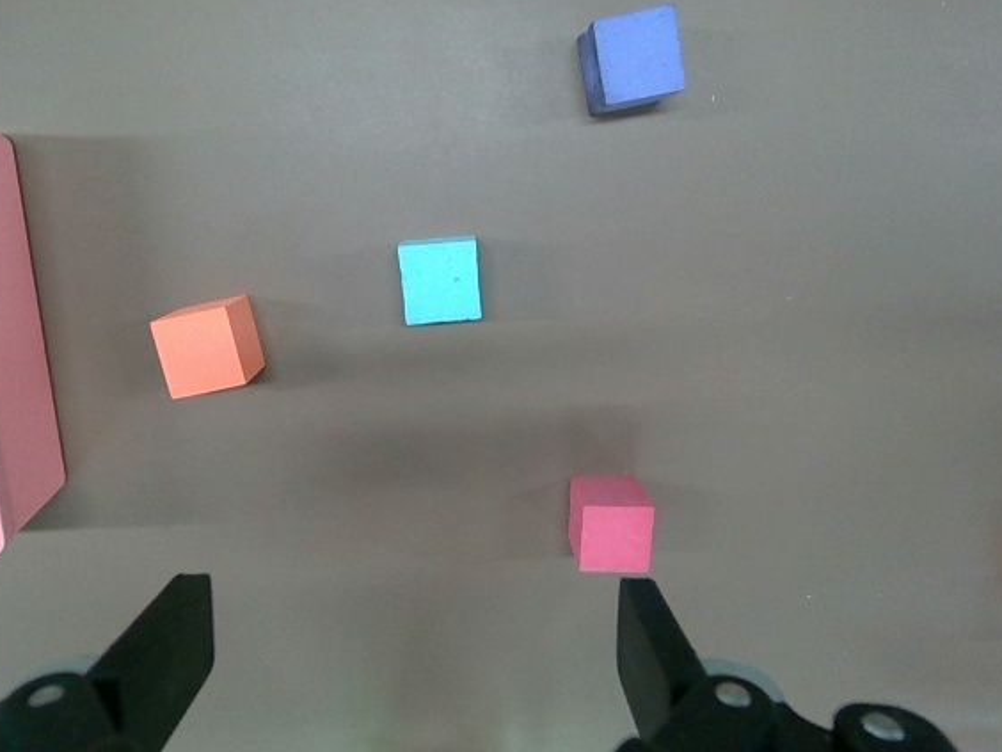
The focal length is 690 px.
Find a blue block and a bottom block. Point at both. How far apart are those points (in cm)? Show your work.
Blue block: at (628, 50), depth ≈ 48.1 cm
Bottom block: at (612, 507), depth ≈ 55.4 cm
Gap in the image plane ≈ 33.8 cm
Depth gap = 55.4 − 48.1 = 7.3 cm
Total distance = √(gap in the image plane² + depth gap²) = √(33.8² + 7.3²) = 34.6 cm
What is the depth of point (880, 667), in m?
0.654
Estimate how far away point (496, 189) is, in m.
0.559
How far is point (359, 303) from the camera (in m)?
0.576
